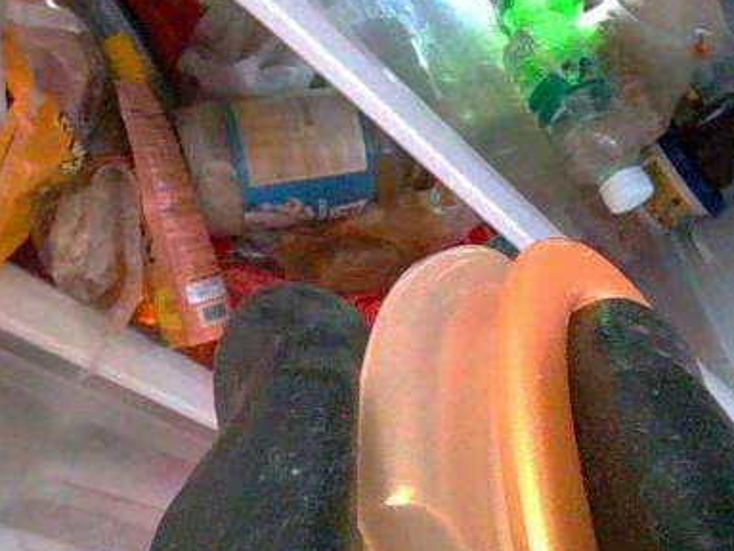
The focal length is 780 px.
Prompt: Looking at this photo, what's the depth of point 348,0? Answer in inches.
Response: about 20.3 in

Prompt: Calculate the distance from point 610,90 to point 280,226. Answer in inches.
Response: about 9.5 in

Prompt: the camera and point 610,90 less than 10 in apart? Answer yes or no.
Response: no

Prompt: At what distance from the camera does point 159,48 appear? Answer in inches.
Response: about 18.5 in

Prompt: I'd like the distance from the camera to point 280,226. Answer in inches.
Response: about 19.5 in

Prompt: Is the distance from the camera to point 627,316 greater than the distance to point 715,301? Answer yes or no.
Response: no

Prompt: From this vantage point, how far off is point 236,31? Answer in inches.
Response: about 17.7 in

